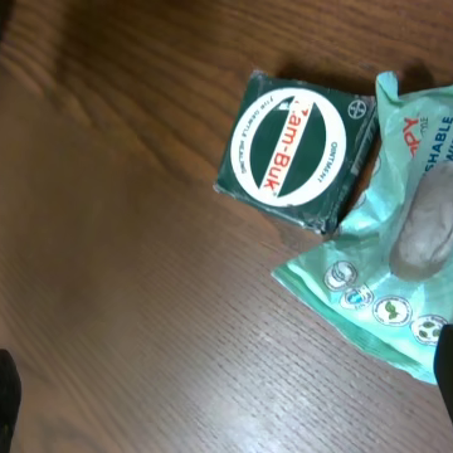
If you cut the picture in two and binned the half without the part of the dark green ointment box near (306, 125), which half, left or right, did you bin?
left

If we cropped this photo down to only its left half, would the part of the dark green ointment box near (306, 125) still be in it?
no

